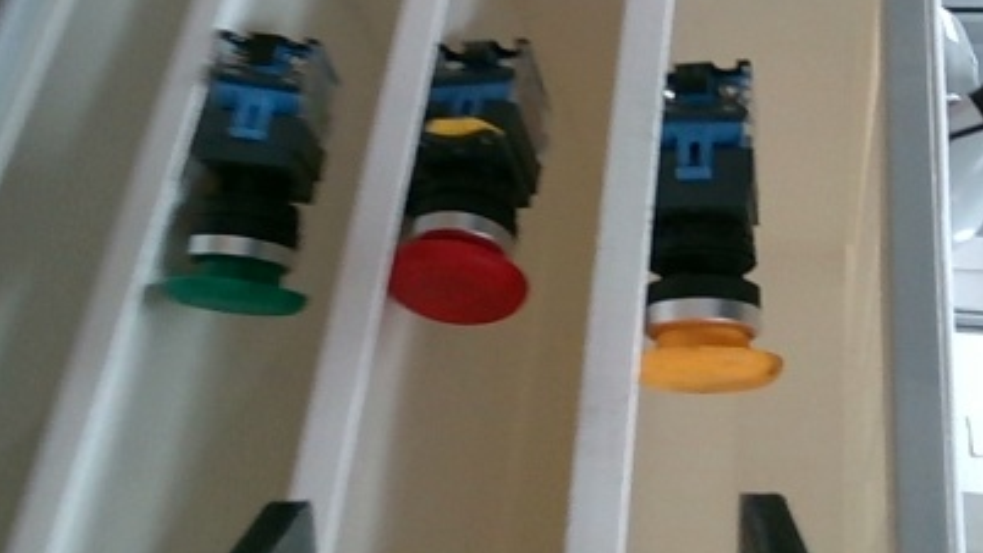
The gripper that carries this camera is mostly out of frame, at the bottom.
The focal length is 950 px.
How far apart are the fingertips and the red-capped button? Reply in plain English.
3 inches away.
